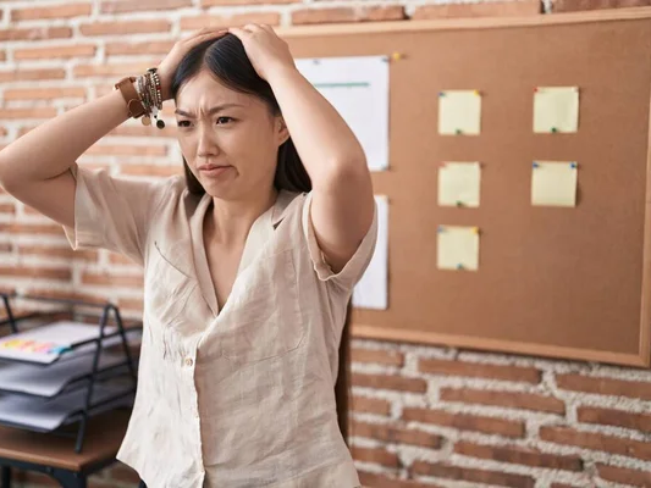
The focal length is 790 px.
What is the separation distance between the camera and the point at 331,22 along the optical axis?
2.08 metres

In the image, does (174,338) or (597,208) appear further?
(597,208)

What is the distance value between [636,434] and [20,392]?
1496 mm

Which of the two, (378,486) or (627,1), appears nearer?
(627,1)

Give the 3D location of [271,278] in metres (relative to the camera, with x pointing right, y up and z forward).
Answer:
(-0.09, -0.06, 1.33)

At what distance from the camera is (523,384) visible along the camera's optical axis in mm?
1997

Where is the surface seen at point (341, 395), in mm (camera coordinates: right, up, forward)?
(32, -308, 1603)

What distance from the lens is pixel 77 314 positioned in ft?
8.19

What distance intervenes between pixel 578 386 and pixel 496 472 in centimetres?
32

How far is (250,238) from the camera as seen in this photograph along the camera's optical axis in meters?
1.39

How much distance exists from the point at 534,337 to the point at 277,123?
94 cm

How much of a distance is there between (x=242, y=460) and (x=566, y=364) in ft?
3.15

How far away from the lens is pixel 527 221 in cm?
195

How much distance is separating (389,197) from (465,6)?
0.51m

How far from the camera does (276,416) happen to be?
132 cm

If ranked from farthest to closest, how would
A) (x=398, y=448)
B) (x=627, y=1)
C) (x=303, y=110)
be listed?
(x=398, y=448), (x=627, y=1), (x=303, y=110)

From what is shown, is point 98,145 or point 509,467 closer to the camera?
point 509,467

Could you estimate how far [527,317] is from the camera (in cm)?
196

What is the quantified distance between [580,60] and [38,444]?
1603 mm

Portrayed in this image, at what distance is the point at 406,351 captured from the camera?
211 centimetres

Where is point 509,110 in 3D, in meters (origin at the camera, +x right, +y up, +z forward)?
(0.45, 0.33, 1.93)

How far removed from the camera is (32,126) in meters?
2.46

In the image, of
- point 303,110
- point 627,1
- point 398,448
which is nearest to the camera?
point 303,110
